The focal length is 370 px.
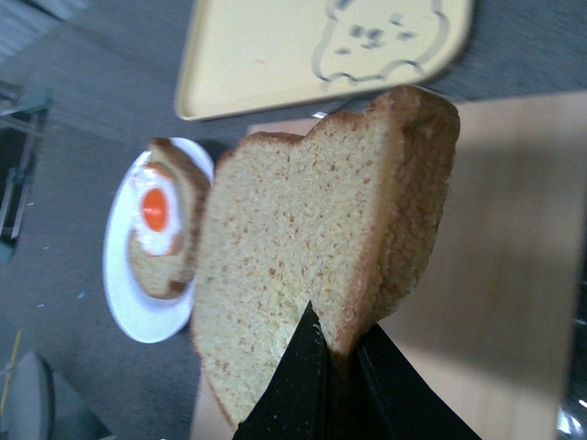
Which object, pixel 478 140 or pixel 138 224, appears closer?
pixel 478 140

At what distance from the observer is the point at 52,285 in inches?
23.25

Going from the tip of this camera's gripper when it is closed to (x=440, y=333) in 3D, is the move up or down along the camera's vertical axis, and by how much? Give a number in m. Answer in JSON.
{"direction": "down", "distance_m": 0.035}

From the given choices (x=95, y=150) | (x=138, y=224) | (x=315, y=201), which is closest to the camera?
(x=315, y=201)

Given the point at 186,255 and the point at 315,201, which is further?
the point at 186,255

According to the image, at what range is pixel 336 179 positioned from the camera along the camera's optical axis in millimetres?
92

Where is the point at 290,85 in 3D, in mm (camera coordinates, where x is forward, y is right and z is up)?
(312, -3, 119)

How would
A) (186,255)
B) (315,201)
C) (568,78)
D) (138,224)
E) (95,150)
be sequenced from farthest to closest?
1. (95,150)
2. (138,224)
3. (186,255)
4. (568,78)
5. (315,201)

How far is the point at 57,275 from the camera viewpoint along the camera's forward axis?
0.584 metres

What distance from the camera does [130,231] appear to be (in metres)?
0.411

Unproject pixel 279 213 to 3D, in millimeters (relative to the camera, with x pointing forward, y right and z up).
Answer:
(123, -5, 4)

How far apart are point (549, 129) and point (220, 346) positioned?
0.612 ft

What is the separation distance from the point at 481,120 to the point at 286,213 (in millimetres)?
145

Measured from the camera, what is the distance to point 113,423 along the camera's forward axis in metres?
0.409

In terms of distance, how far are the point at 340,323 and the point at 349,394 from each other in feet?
0.050

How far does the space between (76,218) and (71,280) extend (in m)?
0.099

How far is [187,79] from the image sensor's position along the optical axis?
1.358 ft

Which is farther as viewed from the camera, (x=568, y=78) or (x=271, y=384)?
(x=568, y=78)

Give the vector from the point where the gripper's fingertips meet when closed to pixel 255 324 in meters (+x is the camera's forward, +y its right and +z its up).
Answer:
(0.026, -0.021, -0.012)

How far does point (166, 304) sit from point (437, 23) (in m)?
0.328

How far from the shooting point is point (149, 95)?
0.488 m

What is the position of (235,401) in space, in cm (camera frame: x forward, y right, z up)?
(13.1, -2.1, -6.4)

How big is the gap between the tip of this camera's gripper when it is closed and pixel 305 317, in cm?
1.4

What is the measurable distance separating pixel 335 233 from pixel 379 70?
0.690 ft

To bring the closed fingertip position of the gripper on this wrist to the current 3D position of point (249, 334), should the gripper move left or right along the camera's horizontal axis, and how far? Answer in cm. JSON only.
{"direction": "left", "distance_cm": 2.4}

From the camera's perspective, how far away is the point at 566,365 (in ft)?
0.523

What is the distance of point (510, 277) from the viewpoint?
0.583 ft
